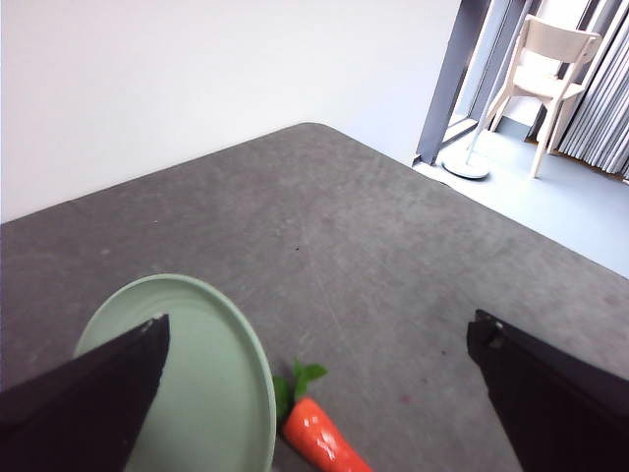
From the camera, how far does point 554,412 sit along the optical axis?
95 millimetres

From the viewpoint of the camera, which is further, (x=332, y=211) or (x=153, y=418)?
(x=332, y=211)

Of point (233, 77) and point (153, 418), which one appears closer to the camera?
point (153, 418)

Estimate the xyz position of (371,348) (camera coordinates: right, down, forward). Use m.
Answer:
(0.060, 0.133, 0.531)

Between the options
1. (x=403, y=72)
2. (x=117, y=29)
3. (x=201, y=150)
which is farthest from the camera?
(x=403, y=72)

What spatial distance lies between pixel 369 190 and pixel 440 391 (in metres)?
0.409

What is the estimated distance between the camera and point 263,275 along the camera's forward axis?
1.950 feet

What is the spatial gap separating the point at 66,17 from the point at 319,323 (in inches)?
18.69

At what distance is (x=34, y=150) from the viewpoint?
580mm

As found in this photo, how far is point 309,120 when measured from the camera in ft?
3.359

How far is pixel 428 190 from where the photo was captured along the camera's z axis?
0.848 m

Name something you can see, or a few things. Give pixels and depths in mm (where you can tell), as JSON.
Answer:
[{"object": "white chair", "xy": [545, 80]}, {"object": "green plate", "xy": [198, 374], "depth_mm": 360}, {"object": "carrot", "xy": [319, 437], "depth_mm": 405}]

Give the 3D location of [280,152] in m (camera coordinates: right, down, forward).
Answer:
(-0.080, -0.163, 0.869)

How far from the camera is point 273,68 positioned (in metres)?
0.849

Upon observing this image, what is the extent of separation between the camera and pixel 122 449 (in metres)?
0.105

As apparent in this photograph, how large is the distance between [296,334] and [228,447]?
0.195 metres

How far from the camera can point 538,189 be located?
273.6 cm

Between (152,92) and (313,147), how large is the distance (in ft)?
1.108
